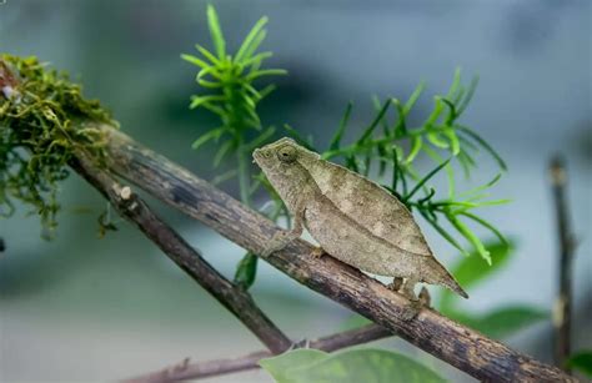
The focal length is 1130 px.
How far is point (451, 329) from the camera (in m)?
0.286
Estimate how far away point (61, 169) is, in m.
0.326
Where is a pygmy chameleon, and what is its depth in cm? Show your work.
Pixel: (350, 217)
Edges: (255, 150), (467, 297)
Size in pixels = sqrt((467 - 255)^2 + (297 - 150)^2) = 258 px
Actual size ≈ 6.9 cm
Distance from the camera = focal length * actual size / size in pixels = 1130 * 6.9 / 258 = 30.2 cm
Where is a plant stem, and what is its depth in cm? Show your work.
Pixel: (562, 266)
Edges: (560, 156), (567, 371)
Size in pixels = sqrt((567 - 560)^2 + (371 - 156)^2) = 215 px
Actual size ≈ 8.0 cm
Distance from the camera = focal length * actual size / size in pixels = 1130 * 8.0 / 215 = 42.0 cm
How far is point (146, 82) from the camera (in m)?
0.419
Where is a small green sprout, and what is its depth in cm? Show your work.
Pixel: (234, 107)
Edges: (209, 5), (246, 287)
Size in pixels = sqrt((246 - 209)^2 + (287 - 5)^2) = 284 px
Actual size ≈ 8.6 cm
Distance from the camera = focal length * actual size / size in pixels = 1130 * 8.6 / 284 = 34.2 cm
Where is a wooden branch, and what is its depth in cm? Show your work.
Pixel: (184, 256)
Edges: (76, 159), (286, 348)
Size in pixels = sqrt((286 - 76)^2 + (348 - 159)^2) = 283 px
Actual size ≈ 7.8 cm
Distance from the camera = focal length * actual size / size in pixels = 1130 * 7.8 / 283 = 31.1 cm
